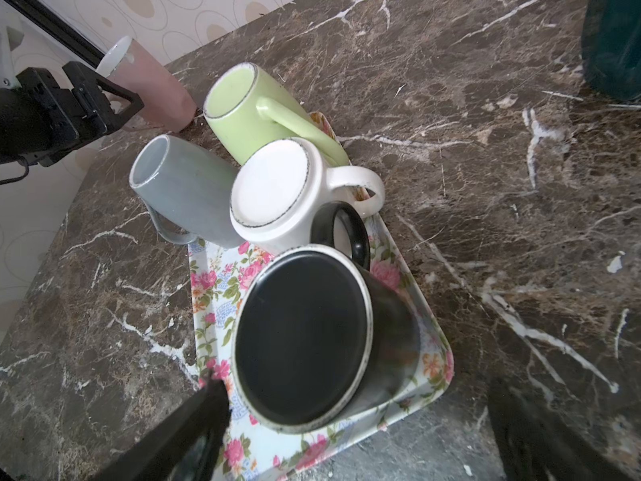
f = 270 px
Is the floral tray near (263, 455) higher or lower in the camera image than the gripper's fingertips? lower
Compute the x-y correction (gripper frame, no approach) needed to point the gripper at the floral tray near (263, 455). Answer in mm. left: 76 / down: 151
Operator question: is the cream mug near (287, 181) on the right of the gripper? no
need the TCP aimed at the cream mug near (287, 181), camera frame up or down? up
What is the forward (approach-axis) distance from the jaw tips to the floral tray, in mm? 57
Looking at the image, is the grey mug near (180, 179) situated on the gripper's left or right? left
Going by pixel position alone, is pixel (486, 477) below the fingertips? yes
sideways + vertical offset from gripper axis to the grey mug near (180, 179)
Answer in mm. left: 153 / up: 26
